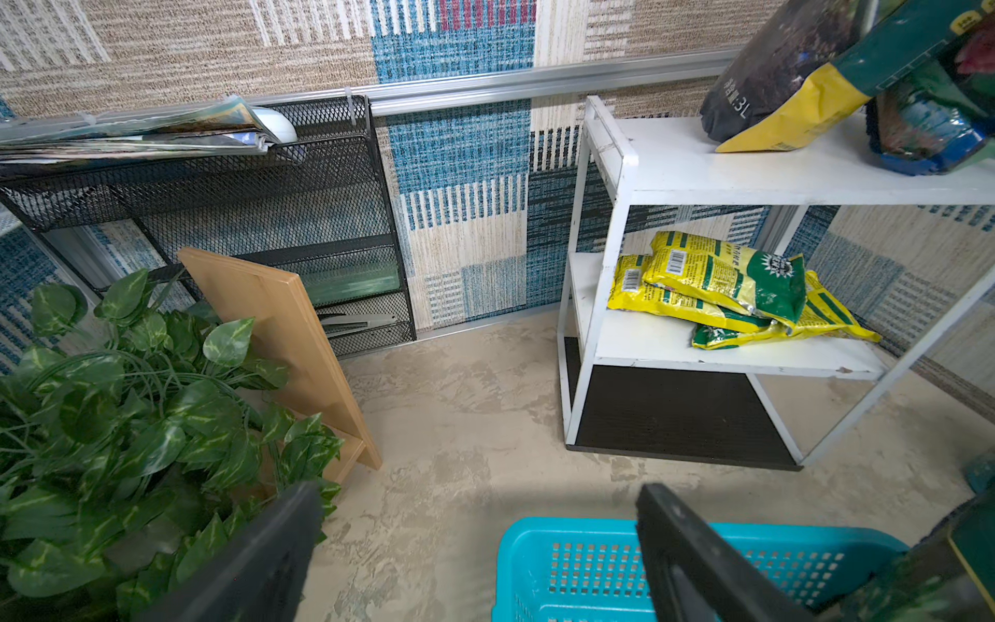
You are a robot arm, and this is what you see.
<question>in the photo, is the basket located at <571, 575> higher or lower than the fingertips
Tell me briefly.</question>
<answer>In the photo, the basket located at <571, 575> appears lower than the fingertips.</answer>
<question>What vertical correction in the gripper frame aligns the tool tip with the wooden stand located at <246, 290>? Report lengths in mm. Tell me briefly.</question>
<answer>Go 50 mm down.</answer>
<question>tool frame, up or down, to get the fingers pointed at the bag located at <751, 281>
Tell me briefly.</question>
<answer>Go down.</answer>
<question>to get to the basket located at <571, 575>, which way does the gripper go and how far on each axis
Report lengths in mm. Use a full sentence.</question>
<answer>To touch the basket located at <571, 575>, the robot must shift its gripper 89 mm right, 287 mm down and 127 mm forward.</answer>
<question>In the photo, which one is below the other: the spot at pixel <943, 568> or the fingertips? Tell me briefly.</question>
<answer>In the photo, the spot at pixel <943, 568> is below the fingertips.</answer>
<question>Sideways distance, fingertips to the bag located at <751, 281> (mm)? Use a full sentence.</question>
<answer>The off-center distance of the bag located at <751, 281> from the gripper centerline is 273 mm right.</answer>
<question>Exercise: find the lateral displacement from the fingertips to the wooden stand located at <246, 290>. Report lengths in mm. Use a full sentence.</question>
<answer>Compared with the fingertips, the wooden stand located at <246, 290> sits off to the side by 218 mm left.</answer>
